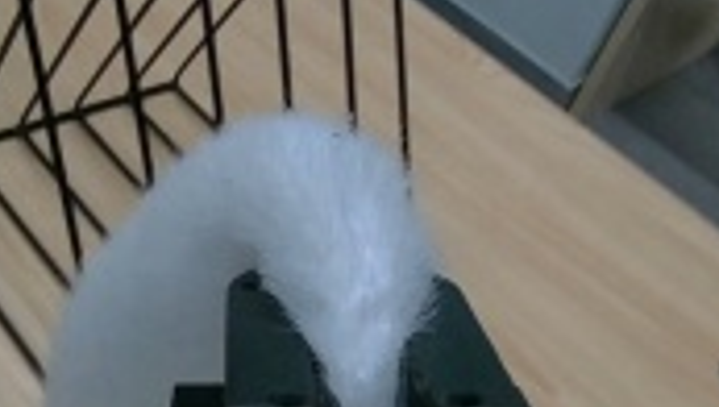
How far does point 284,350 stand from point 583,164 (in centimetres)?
48.0

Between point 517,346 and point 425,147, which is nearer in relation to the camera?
point 517,346

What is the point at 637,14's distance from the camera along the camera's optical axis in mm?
1548

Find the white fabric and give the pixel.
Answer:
(326, 234)

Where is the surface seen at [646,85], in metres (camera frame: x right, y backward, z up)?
(0.555, -1.865, 0.227)

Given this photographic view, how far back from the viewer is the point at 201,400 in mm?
92

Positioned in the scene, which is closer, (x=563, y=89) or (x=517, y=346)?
(x=517, y=346)

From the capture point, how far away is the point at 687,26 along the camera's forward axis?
1806 mm

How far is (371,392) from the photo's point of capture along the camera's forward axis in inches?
3.64

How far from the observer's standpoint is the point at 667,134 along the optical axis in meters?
1.775

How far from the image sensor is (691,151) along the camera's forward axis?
5.744 feet

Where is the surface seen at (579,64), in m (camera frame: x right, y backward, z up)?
(0.375, -1.640, 0.237)

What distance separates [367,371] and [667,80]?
194.7 centimetres

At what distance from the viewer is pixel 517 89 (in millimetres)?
590

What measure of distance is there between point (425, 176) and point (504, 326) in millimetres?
103

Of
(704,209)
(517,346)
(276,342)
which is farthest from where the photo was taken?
(704,209)

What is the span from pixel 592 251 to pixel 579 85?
3.985 feet

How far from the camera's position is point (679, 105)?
186.4 centimetres
